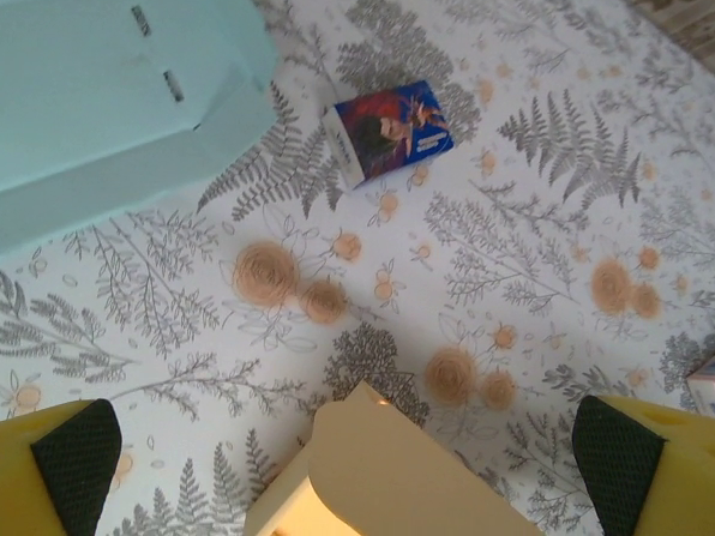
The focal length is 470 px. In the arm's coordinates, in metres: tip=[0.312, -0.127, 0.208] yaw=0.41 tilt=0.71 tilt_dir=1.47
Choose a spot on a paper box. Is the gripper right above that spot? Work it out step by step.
Paper box: at (106, 89)
Going straight down, the gripper lands at: (213, 356)
Offset right in the picture ≈ -0.065 m
Offset up in the picture ≈ 0.154 m
Picture right, in the arm's axes = (cos(yaw), sin(yaw)) = (cos(0.41), sin(0.41)) = (0.917, 0.399)
Picture up, in the arm's axes = (-sin(yaw), cos(yaw)) = (-0.399, 0.917)
Move = offset right × picture right + offset up × picture up = -0.065 × (0.917, 0.399) + 0.154 × (-0.399, 0.917) = (-0.121, 0.115) m
Goal = tip + move = (0.312, -0.127) + (-0.121, 0.115) = (0.191, -0.012) m
Length of the move = √((-0.121)² + 0.115²) = 0.167 m
Lined up (within 0.02 m)? 0.167 ≥ 0.02, so no
